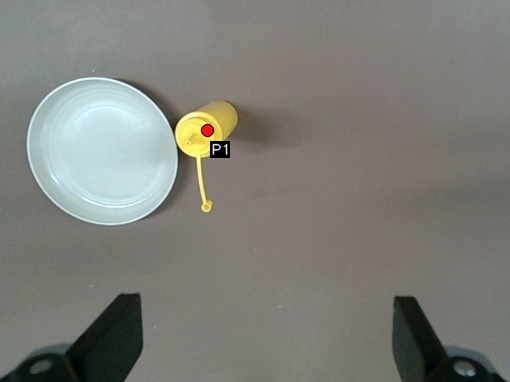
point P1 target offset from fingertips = left: 76 mm, up: 48 mm, forward: 263 mm
